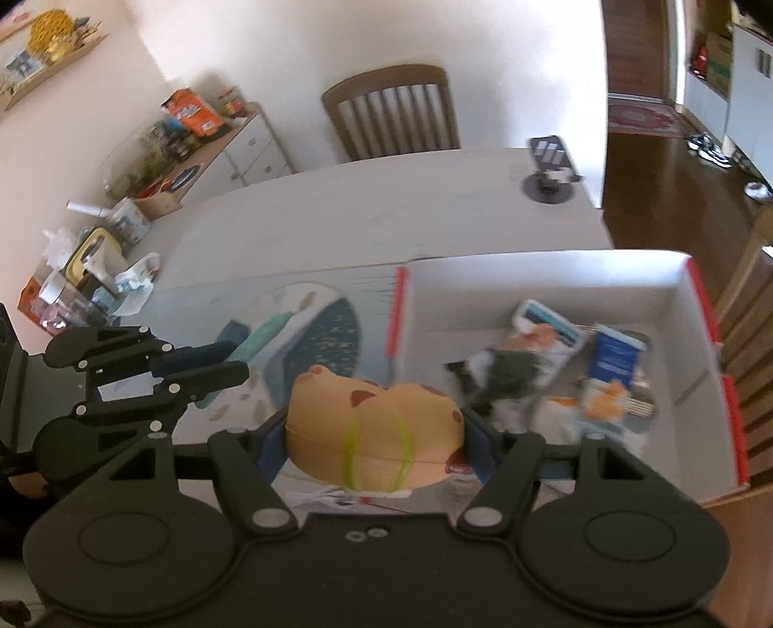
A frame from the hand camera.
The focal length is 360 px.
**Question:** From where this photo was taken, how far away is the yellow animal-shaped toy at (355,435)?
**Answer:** It's 0.101 m away.

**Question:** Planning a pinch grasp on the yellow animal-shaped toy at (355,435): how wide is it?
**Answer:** Approximately 0.033 m.

